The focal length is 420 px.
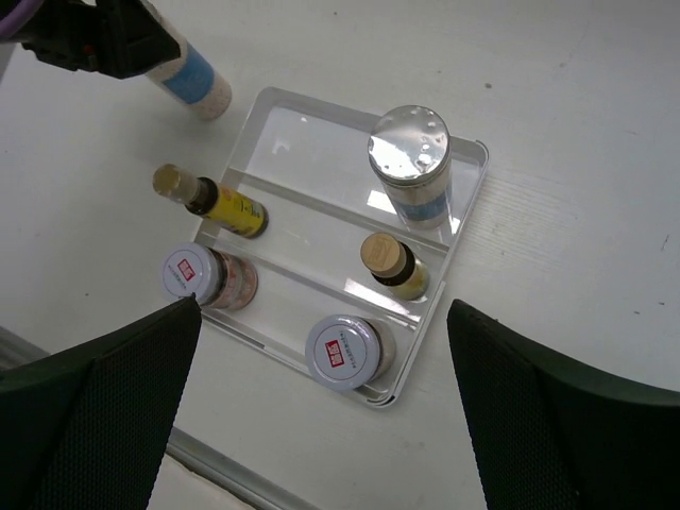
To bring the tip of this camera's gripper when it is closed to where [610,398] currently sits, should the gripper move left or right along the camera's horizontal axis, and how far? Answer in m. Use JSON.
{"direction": "right", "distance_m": 0.048}

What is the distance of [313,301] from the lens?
0.45 metres

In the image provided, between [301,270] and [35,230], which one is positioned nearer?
[301,270]

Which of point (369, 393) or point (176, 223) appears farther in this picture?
point (176, 223)

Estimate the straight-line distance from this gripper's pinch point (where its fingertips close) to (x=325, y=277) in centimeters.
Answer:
30.3

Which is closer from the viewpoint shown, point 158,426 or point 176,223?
point 158,426

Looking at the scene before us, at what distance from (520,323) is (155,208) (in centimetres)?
44.9

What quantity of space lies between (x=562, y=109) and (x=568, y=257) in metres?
0.15

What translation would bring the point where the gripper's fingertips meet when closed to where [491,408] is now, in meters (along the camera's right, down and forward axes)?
(0.045, 0.022, -0.042)

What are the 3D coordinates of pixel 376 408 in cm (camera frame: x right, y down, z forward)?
(3.7, 15.1, 42.6)

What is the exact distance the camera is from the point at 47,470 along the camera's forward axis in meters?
0.07

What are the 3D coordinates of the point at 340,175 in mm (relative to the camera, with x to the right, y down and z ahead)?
(0, -95, 465)

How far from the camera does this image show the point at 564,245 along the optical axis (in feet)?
1.31

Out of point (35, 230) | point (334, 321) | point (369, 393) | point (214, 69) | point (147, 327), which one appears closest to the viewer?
point (147, 327)

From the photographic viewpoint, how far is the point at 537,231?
407 millimetres

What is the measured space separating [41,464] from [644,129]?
496mm

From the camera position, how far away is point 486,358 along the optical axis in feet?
0.36

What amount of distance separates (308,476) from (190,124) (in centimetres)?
44.4

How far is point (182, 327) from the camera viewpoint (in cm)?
13.3

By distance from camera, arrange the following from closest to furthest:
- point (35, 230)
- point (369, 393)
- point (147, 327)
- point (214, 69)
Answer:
point (147, 327) → point (369, 393) → point (214, 69) → point (35, 230)

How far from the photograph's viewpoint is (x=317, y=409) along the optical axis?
1.450 feet

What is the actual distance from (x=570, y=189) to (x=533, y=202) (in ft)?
0.12

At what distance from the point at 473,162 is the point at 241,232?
0.843 feet

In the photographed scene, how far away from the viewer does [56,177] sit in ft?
1.92

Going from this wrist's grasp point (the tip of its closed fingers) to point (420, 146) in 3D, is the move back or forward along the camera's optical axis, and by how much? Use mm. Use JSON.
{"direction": "forward", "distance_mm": 140}

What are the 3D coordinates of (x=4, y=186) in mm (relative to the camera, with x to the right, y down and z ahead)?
(-498, -111, 611)

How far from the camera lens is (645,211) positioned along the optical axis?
383mm
